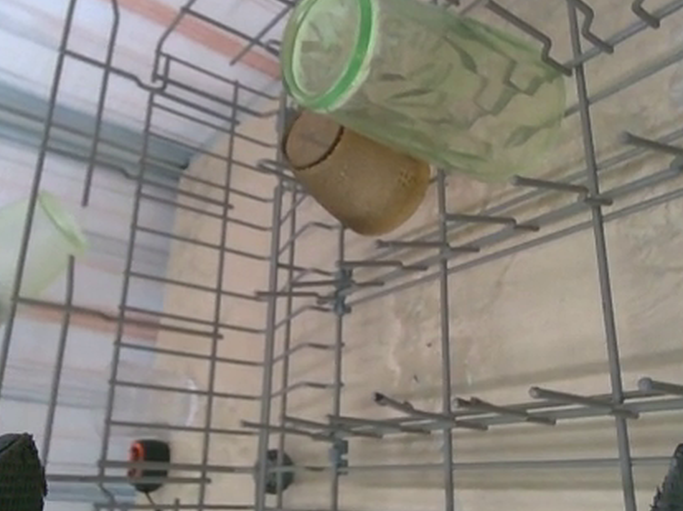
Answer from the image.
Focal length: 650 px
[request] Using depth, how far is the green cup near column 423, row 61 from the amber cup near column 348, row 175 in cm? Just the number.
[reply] 11.3
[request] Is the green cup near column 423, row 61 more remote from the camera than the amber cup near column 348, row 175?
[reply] No.
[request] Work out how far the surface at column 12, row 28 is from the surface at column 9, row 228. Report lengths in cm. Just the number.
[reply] 37.2
